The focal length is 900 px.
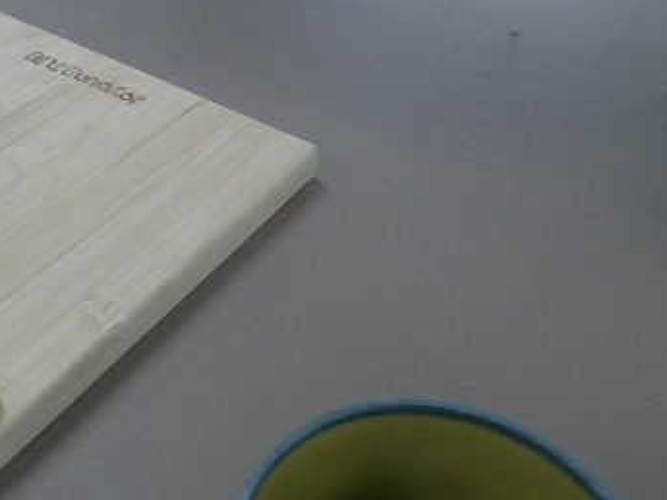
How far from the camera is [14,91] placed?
1.375 feet

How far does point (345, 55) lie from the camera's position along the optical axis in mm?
518

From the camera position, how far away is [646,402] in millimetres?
340

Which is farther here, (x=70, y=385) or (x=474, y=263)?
(x=474, y=263)

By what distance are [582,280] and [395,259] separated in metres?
0.079

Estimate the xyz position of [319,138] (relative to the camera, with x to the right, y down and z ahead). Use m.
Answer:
(-0.007, -0.055, 0.452)

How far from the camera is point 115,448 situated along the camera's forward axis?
291mm

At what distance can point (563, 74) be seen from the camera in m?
0.528

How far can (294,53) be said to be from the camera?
513mm

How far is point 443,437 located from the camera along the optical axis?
20.0 centimetres

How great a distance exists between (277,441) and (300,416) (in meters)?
0.014

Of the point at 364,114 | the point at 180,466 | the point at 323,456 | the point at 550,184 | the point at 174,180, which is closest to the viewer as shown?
the point at 323,456

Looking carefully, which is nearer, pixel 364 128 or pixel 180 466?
pixel 180 466

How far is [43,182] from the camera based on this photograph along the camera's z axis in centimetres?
37.1

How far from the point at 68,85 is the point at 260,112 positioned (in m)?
0.095

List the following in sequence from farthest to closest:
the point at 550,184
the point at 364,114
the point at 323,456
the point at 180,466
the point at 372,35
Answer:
1. the point at 372,35
2. the point at 364,114
3. the point at 550,184
4. the point at 180,466
5. the point at 323,456

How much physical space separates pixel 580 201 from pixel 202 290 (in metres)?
0.188

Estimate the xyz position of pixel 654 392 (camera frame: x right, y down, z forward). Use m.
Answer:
(0.119, 0.054, 0.344)

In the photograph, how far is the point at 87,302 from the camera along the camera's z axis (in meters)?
0.320

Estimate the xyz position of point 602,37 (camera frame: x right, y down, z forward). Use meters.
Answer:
(0.158, -0.125, 0.569)

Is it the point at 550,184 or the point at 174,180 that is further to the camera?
the point at 550,184

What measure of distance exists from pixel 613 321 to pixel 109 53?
294 mm

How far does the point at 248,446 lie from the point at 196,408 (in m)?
0.024
